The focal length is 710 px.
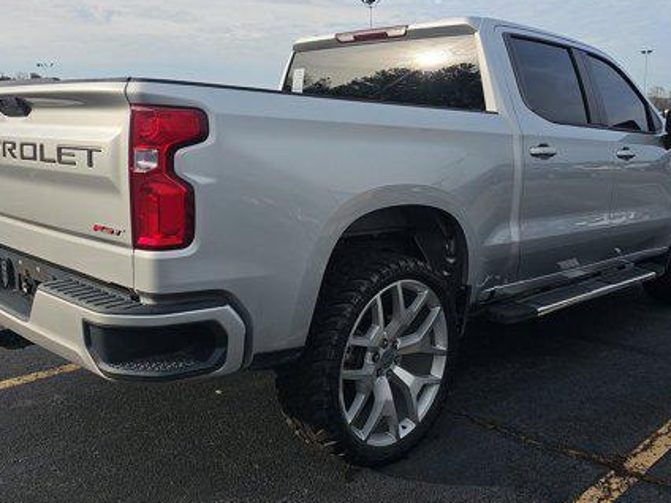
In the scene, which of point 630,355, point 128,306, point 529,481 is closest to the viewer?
point 128,306

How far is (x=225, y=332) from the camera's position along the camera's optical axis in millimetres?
2465

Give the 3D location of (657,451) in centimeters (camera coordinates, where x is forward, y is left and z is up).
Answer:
(317, -144, -89)

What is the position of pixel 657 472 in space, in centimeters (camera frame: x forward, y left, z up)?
(300, -136, -93)

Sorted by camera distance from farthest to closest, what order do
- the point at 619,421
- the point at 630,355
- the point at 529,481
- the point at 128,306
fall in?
the point at 630,355
the point at 619,421
the point at 529,481
the point at 128,306

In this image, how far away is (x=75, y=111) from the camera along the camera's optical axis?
8.60 ft

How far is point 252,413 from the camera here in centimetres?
359

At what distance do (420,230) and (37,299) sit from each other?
171 centimetres

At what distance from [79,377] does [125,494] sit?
1359 millimetres

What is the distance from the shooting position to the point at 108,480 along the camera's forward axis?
301 cm

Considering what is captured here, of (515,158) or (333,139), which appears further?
(515,158)

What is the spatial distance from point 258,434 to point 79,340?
46.1 inches

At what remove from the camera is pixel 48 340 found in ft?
8.79

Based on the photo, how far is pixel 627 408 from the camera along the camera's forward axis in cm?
362

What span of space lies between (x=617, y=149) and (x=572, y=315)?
1.41 meters

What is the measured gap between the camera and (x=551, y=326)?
197 inches

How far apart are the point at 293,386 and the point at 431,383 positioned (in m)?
0.73

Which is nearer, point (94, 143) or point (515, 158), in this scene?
point (94, 143)

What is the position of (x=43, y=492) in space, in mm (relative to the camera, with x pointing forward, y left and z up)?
(2921, 1148, -947)

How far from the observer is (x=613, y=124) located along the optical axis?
459 centimetres

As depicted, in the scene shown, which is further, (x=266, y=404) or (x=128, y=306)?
(x=266, y=404)

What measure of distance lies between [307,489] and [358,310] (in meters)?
0.74

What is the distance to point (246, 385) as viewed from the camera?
3.93 m
